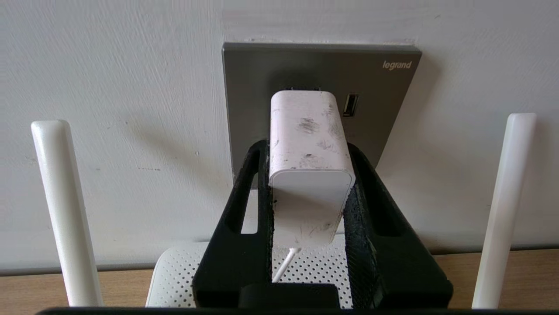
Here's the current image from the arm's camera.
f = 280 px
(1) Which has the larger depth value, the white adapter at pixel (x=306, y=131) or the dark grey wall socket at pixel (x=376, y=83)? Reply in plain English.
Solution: It would be the dark grey wall socket.
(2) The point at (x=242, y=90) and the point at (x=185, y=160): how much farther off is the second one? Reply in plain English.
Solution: by 38 mm
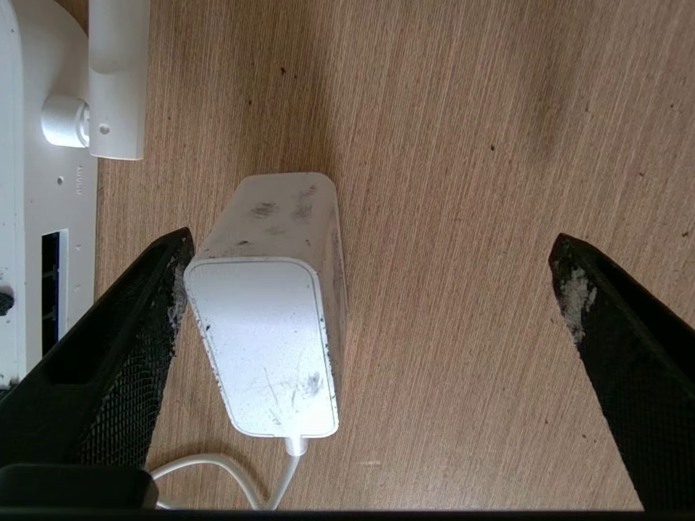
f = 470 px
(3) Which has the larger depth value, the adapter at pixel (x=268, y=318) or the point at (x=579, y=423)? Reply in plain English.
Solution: It would be the point at (x=579, y=423).
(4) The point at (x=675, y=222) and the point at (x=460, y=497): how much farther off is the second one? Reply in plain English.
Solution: by 29 mm
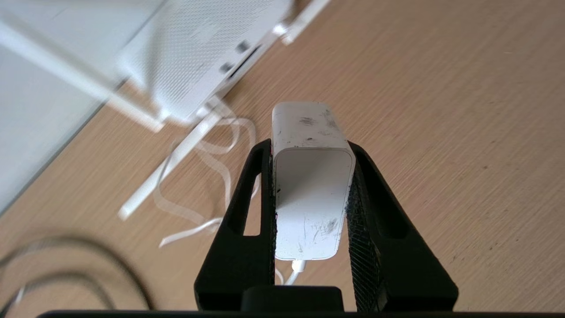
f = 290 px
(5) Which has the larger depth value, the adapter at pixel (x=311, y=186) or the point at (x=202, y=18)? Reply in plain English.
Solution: It would be the point at (x=202, y=18).
